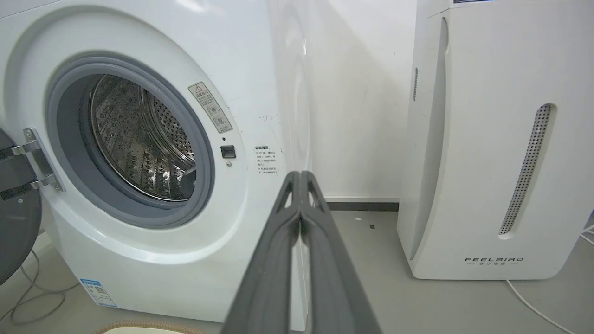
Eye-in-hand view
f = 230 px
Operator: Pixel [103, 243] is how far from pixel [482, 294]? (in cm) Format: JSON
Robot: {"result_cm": 95.6}
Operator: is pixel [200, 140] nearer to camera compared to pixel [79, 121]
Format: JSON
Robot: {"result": true}
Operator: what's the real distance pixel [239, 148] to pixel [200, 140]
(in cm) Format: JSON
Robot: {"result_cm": 6.6}
